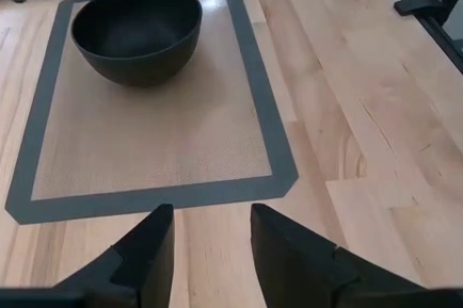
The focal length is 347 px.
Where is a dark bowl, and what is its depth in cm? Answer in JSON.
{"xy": [138, 32], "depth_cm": 45.4}
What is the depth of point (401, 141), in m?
0.351
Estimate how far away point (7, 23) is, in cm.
55.0
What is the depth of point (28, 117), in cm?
42.1
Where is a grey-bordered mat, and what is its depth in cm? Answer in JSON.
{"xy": [42, 159], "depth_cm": 38.1}
